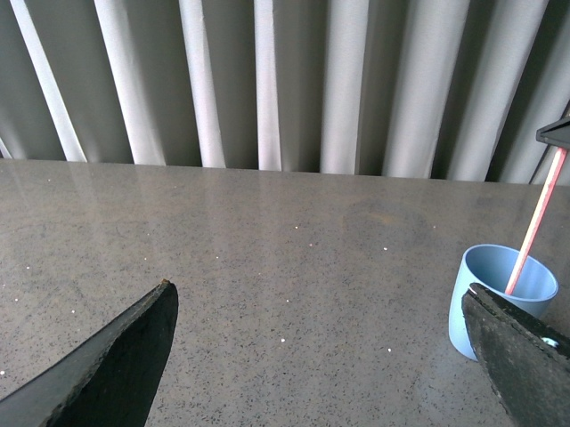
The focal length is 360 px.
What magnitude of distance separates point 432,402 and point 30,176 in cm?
81.7

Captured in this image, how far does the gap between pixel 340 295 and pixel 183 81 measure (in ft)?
1.716

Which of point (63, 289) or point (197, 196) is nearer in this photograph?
point (63, 289)

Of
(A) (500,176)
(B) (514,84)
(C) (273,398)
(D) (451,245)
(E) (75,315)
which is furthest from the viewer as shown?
(A) (500,176)

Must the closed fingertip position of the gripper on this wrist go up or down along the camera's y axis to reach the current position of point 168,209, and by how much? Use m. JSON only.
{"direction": "up", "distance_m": 0.037}

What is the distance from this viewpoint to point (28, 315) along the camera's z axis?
0.407 m

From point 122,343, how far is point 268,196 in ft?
1.933

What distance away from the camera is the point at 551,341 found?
7.4cm

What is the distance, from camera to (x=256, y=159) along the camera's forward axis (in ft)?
2.543

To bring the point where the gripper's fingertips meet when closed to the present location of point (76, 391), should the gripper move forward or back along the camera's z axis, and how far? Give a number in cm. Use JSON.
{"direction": "back", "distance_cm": 4.1}

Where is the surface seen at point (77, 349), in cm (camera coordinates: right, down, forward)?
(-4.2, 2.6, 7.1)

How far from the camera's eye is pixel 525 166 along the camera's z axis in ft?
2.276

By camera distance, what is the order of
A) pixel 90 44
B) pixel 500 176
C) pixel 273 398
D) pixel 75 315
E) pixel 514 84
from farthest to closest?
pixel 500 176, pixel 90 44, pixel 514 84, pixel 75 315, pixel 273 398

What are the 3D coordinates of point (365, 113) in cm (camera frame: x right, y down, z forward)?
(15.4, -20.0, 67.4)

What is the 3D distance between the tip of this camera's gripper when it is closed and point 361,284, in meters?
0.371

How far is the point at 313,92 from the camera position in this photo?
0.672 meters

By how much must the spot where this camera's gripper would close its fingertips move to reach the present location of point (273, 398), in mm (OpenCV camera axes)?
(-19, 144, 224)

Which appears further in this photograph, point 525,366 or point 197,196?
point 197,196

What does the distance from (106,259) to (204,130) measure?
1.083 feet

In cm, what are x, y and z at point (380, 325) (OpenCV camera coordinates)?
(10.8, 12.0, 39.9)

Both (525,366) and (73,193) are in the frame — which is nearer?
(525,366)

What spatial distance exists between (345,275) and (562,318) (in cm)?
25.5

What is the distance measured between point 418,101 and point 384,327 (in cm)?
42.6

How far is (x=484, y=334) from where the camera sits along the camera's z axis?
91 mm

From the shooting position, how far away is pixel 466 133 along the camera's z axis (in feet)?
2.220

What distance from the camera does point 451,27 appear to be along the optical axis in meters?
0.550

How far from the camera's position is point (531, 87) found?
622mm
